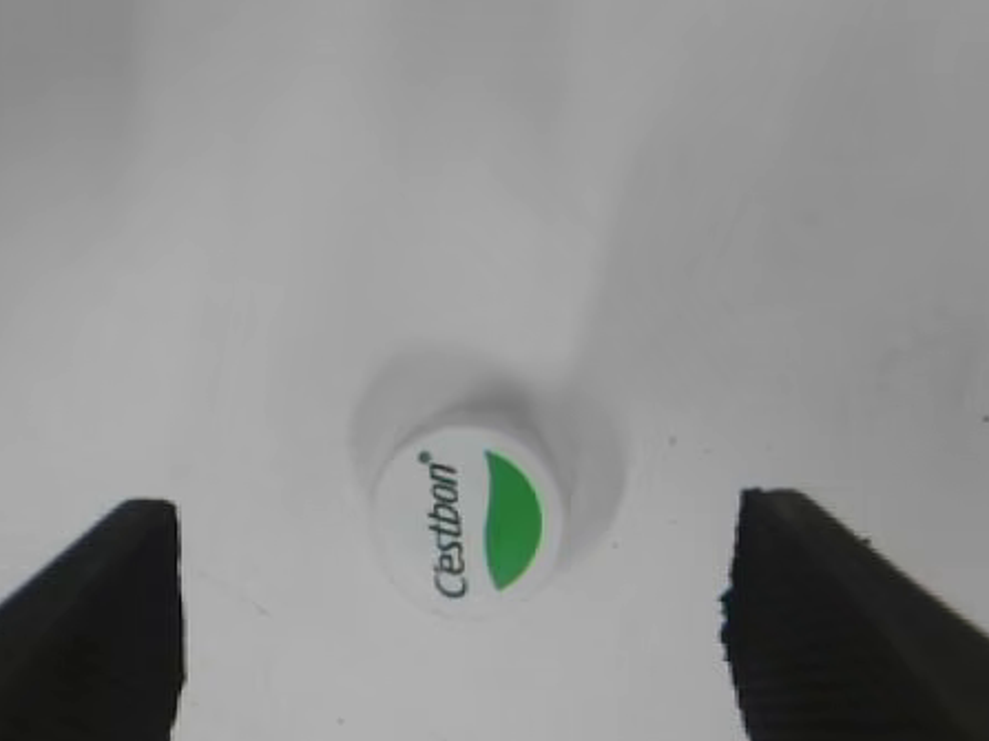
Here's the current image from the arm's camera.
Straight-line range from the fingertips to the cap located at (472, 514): 4.1 cm.
